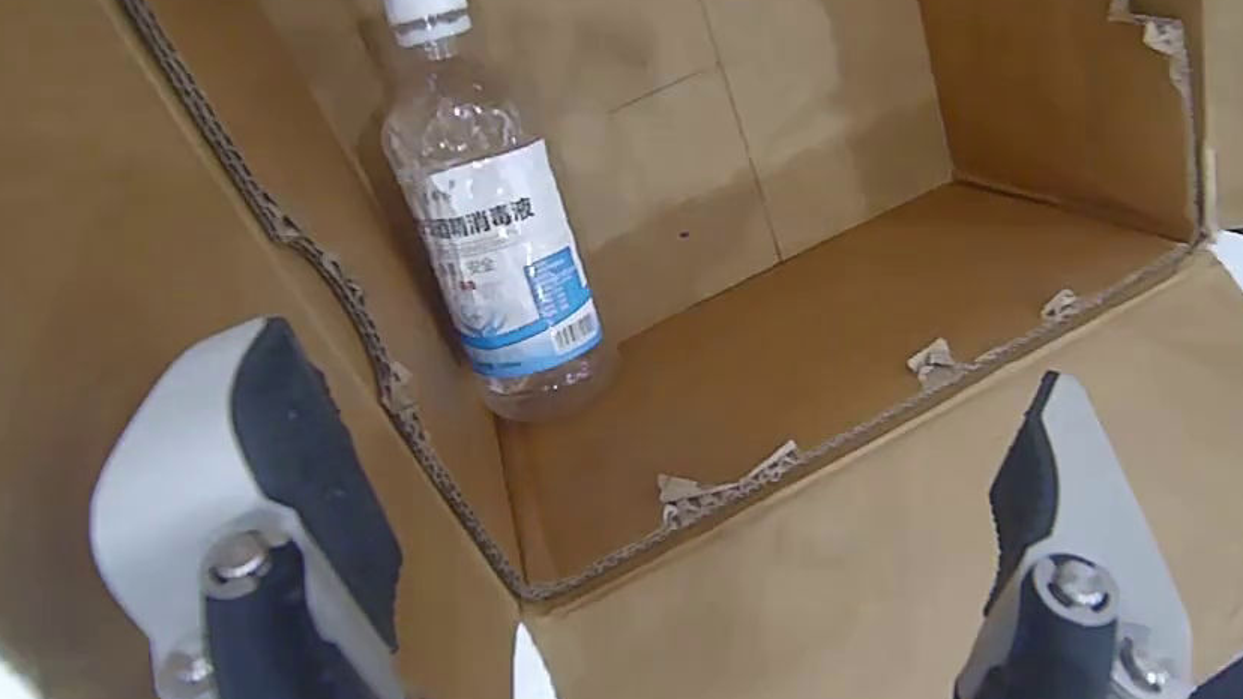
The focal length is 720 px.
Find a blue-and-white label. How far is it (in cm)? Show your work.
Position in the image: (496, 281)
Edges: (475, 163), (540, 370)
Size in the image = sqrt((540 - 475)^2 + (370 - 163)^2) = 217 px
Physical size: about 9.0 cm
Depth = focal length * physical size / size in the image = 720 * 9.0 / 217 = 29.9 cm
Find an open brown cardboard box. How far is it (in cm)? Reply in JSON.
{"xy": [1030, 39], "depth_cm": 31.1}
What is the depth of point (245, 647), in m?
0.07
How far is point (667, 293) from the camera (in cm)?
38.4
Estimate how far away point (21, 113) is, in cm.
11.5
